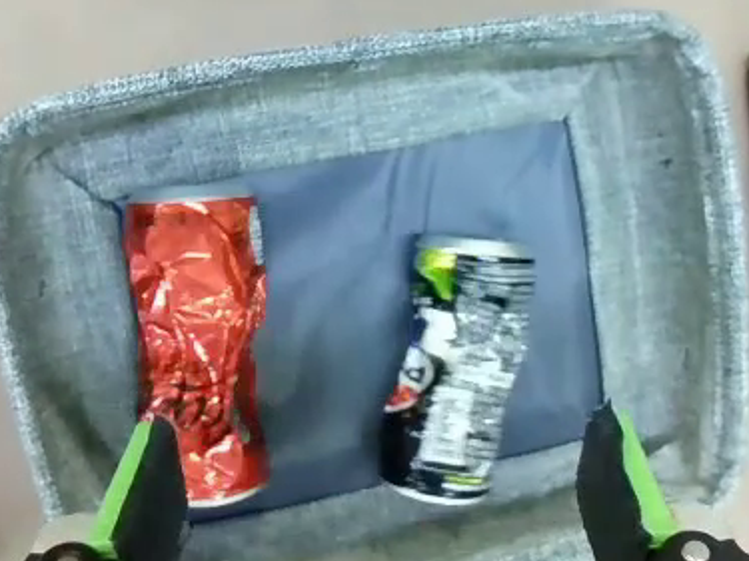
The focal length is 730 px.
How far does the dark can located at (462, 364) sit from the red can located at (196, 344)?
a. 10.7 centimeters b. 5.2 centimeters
a
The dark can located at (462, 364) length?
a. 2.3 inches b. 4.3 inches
b
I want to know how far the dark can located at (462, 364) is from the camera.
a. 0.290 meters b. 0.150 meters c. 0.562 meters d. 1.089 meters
a
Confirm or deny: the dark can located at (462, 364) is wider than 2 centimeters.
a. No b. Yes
b
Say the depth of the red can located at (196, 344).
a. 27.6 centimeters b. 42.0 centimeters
a
